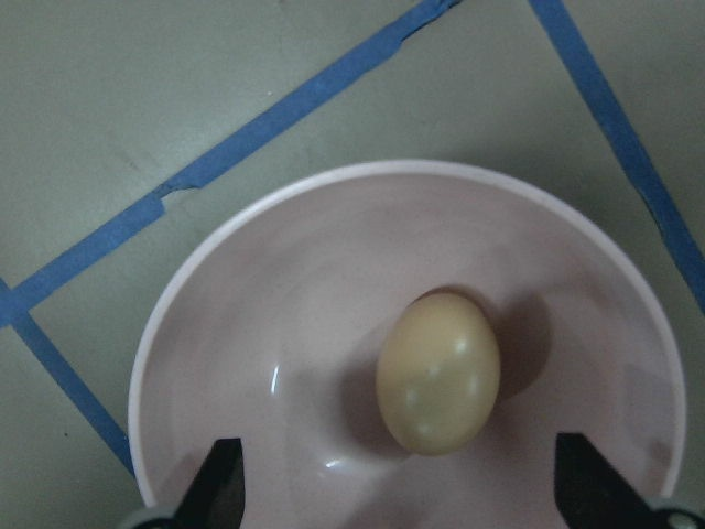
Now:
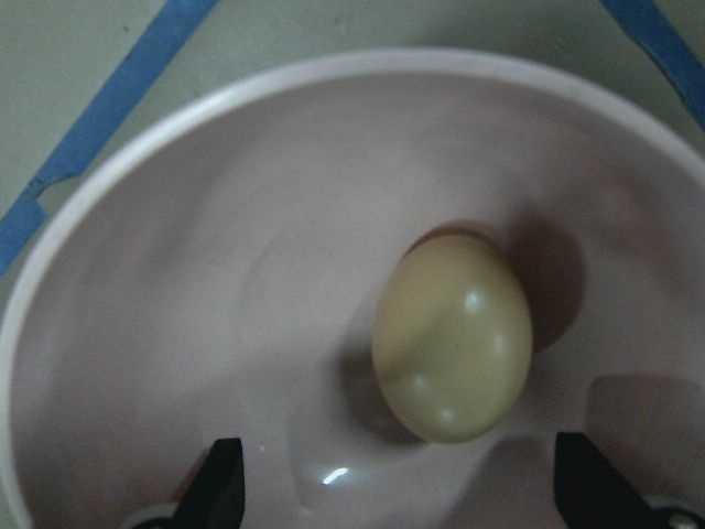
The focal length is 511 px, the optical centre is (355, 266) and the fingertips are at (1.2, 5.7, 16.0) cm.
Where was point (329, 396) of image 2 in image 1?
[334, 402]
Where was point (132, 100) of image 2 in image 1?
[258, 144]
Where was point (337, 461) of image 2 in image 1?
[330, 455]
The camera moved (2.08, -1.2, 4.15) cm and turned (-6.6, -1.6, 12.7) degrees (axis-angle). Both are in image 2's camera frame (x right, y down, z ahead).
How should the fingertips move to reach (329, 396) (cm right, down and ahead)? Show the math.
Match in image 1: (334, 402)
Lens distortion: small
Corrected for the turn = (334, 402) rotated by (6.6, 1.6, -12.7) degrees = (372, 341)
Disparity in y = 341 - 396 = -55 px
Pixels from centre = 341 - 266 = 75 px
Depth = (focal length · move down - pixels from centre · move ahead) / disparity = (511 · (-1.2) - 75 · 4.15) / (-55) = (-613.2 - 311.25) / (-55) = -924.45 / (-55) = 16.8 cm
Right of the camera = (x - centre x) · depth / focal length = (329 - 355) · 16.8 / 511 = -0.9 cm
Down from the camera = (y - centre y) · depth / focal length = (396 - 266) · 16.8 / 511 = 4.3 cm
Offset = (right, down, depth) - fingertips = (-0.9, 4.3, 16.8) - (1.2, 5.7, 16.0) = (-2.1, -1.4, 0.8) cm
Would closing now pinch that exact spot? maybe
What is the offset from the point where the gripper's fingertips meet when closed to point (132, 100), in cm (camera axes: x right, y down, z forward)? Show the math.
Match in image 1: (258, 144)
Lens distortion: small
Corrected for the turn = (258, 144) rotated by (6.6, 1.6, -12.7) degrees = (238, 105)
Disparity in x = 238 - 132 = 106 px
Pixels from centre = 238 - 355 = -117 px
Depth = (focal length · move right - pixels from centre · move ahead) / disparity = (511 · 2.08 - (-117) · 4.15) / 106 = (1062.88 - (-485.55)) / 106 = 1548.43 / 106 = 14.6 cm
Right of the camera = (x - centre x) · depth / focal length = (132 - 355) · 14.6 / 511 = -6.4 cm
Down from the camera = (y - centre y) · depth / focal length = (100 - 266) · 14.6 / 511 = -4.7 cm
Offset = (right, down, depth) - fingertips = (-6.4, -4.7, 14.6) - (1.2, 5.7, 16.0) = (-7.6, -10.4, -1.4) cm
Would closing now pinch that exact spot? no
